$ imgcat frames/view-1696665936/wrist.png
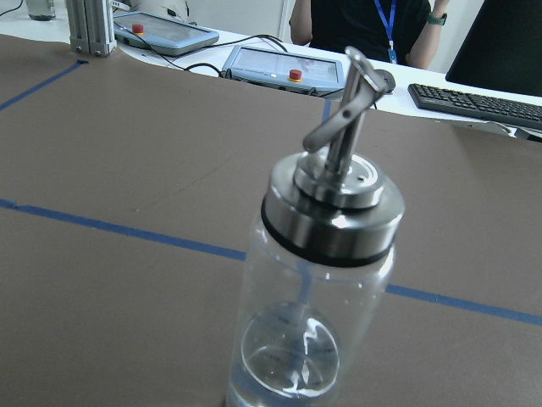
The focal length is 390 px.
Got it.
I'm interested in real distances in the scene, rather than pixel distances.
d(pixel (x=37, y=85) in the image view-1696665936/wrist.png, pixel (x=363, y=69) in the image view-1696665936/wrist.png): 22.3 inches
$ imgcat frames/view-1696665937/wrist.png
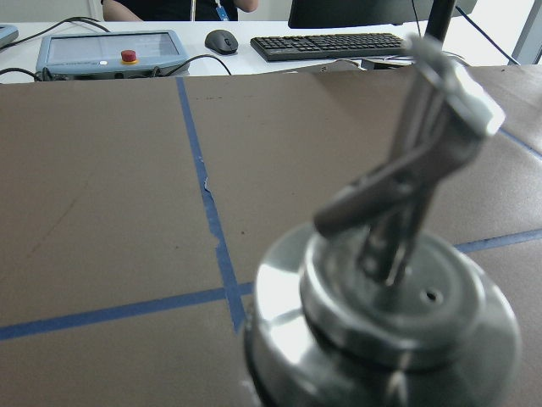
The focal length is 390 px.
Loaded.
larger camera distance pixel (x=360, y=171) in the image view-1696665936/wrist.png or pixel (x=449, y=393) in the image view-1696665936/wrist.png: pixel (x=449, y=393) in the image view-1696665936/wrist.png
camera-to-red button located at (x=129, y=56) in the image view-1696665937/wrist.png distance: 30.9 inches
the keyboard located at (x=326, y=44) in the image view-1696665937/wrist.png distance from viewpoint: 40.8 inches
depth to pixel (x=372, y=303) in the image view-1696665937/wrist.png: 6.2 inches
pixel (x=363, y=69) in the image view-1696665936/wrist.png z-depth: 4.7 inches
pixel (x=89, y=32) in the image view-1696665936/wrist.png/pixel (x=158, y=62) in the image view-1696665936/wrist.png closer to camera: pixel (x=89, y=32) in the image view-1696665936/wrist.png
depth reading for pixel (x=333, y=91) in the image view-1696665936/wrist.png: 36.2 inches
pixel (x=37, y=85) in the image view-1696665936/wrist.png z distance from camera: 21.5 inches
